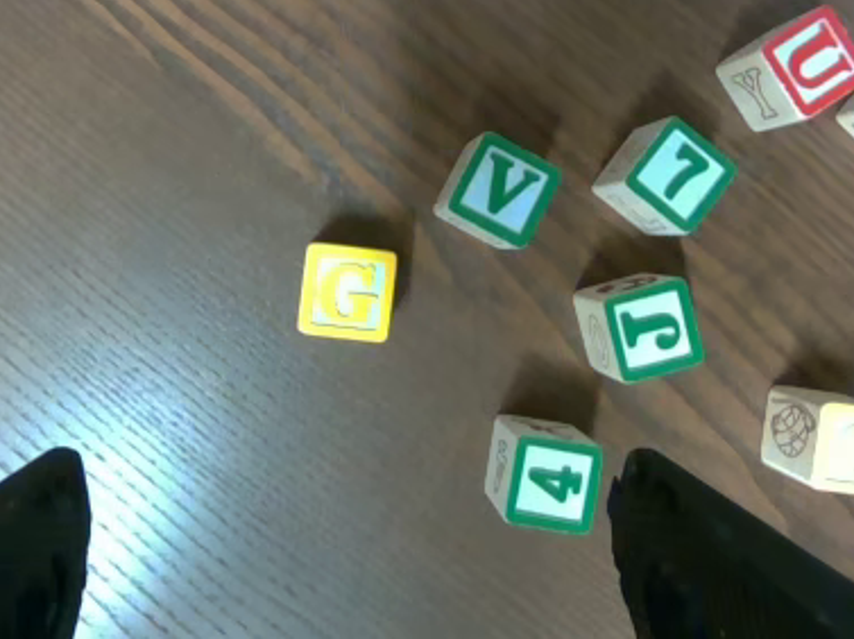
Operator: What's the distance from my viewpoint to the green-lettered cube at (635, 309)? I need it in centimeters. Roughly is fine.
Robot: ~25 centimeters.
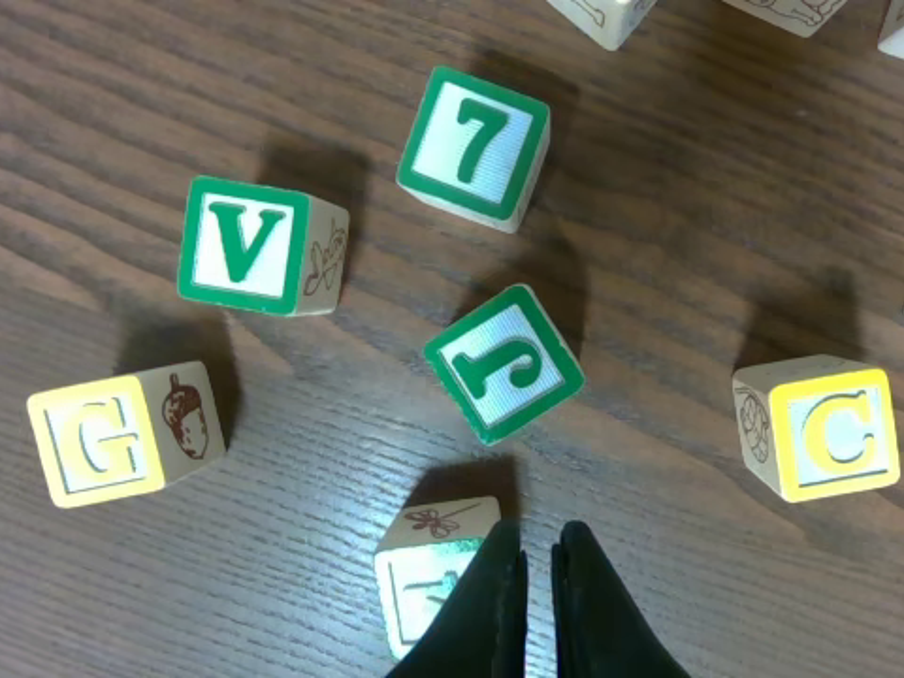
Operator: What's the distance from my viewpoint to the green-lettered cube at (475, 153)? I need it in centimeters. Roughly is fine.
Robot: ~15 centimeters.
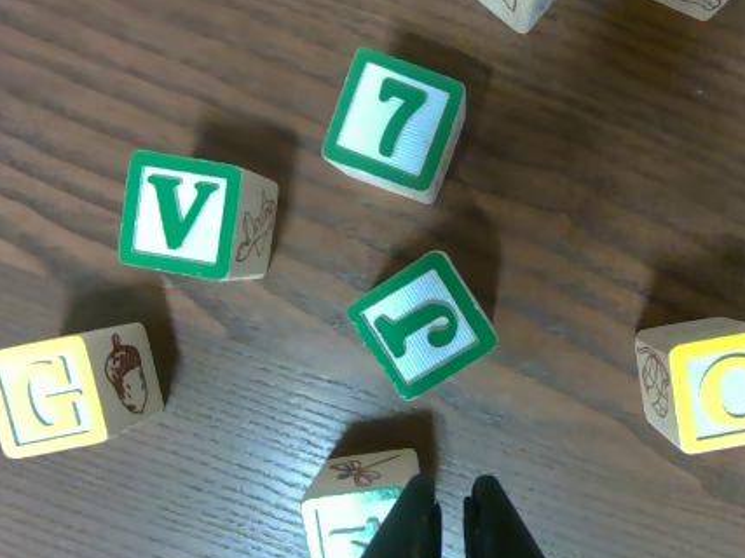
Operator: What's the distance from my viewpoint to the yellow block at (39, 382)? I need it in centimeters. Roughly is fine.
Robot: ~15 centimeters.
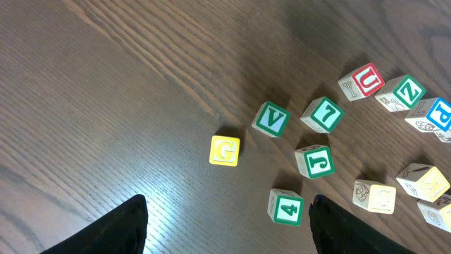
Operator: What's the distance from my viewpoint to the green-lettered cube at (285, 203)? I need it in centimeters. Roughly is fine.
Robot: ~25 centimeters.
